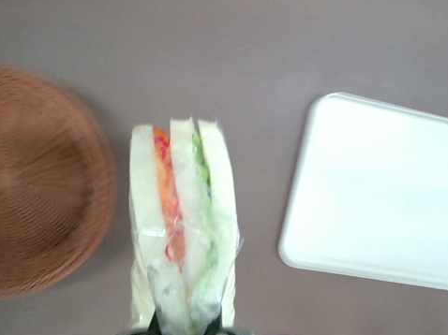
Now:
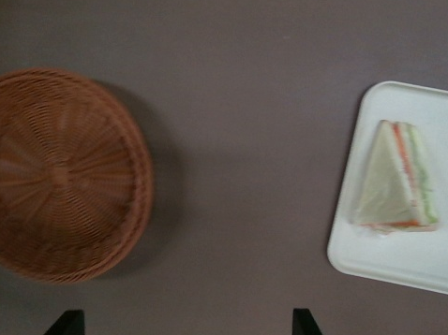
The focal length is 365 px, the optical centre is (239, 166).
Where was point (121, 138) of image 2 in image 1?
[75, 141]
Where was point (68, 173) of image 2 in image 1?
[12, 179]
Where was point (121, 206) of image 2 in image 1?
[74, 212]
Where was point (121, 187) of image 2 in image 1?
[73, 193]
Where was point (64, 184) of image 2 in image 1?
[6, 191]
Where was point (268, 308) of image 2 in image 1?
hidden
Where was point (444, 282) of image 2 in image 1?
[376, 269]
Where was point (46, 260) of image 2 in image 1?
out of view
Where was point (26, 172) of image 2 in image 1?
out of view
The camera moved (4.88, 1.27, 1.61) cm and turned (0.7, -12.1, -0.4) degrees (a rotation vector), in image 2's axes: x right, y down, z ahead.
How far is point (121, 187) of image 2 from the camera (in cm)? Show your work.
Same point in image 1: (73, 193)
Lens distortion: small
Corrected for the turn = (73, 193) rotated by (-0.7, 12.1, 0.4) degrees = (159, 195)
Disparity in x = 159 − 121 = 38 px
Pixels from centre = 159 − 239 = -80 px
Depth = (focal length × move right − pixels from centre × move ahead) ÷ disparity = (365 × 4.88 − (-80) × 1.61) ÷ 38 = (1781.2 − (-128.8)) ÷ 38 = 1910 ÷ 38 = 50.3 cm
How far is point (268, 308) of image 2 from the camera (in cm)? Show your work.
Same point in image 1: hidden, so can't triangulate
Depth ≈ 53.0 cm
